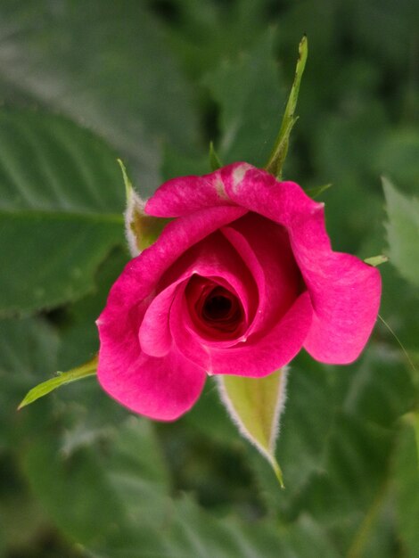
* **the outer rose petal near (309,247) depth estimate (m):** 0.178
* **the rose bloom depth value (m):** 0.188
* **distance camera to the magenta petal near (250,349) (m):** 0.185
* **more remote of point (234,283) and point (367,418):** point (367,418)
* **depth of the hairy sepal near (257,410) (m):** 0.203
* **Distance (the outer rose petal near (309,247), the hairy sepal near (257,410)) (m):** 0.040
